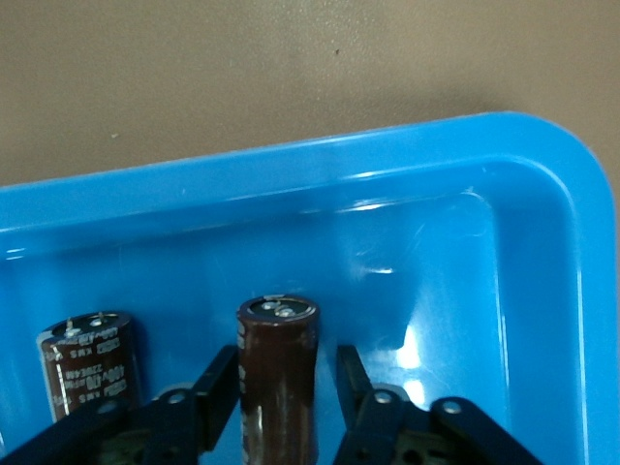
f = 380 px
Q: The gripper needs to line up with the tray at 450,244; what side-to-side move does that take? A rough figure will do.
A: 6 cm right.
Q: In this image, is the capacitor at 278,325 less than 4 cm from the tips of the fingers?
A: No.
